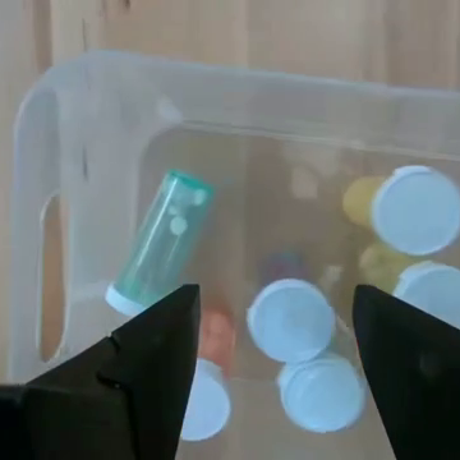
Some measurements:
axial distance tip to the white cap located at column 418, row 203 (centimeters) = 2.4
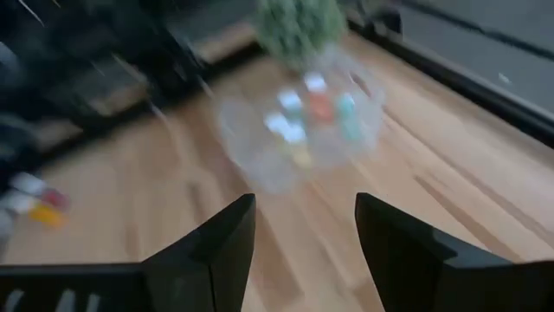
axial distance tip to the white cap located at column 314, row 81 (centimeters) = 31.0
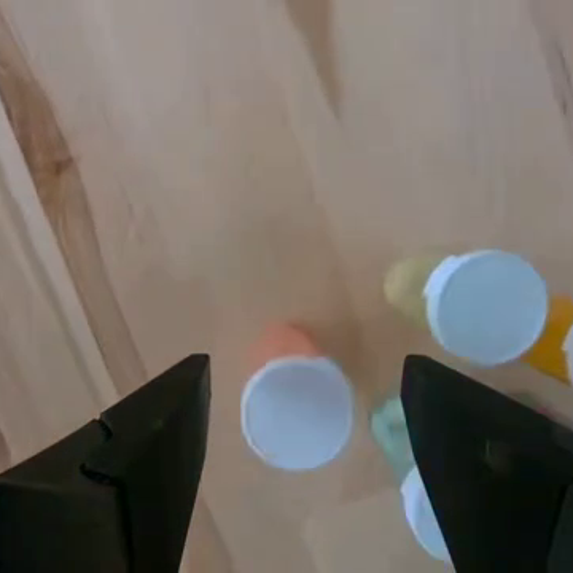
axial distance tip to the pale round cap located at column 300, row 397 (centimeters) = 0.7
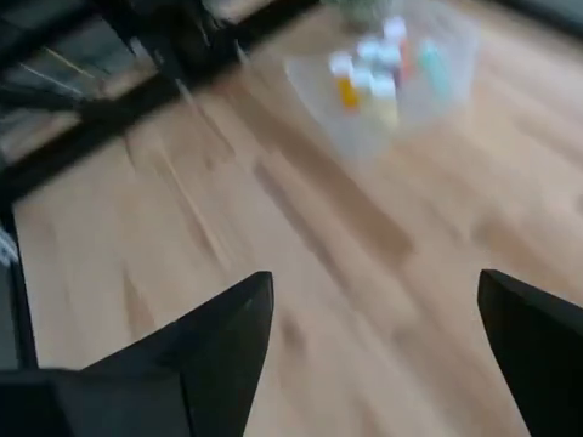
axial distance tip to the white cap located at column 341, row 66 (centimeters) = 39.7
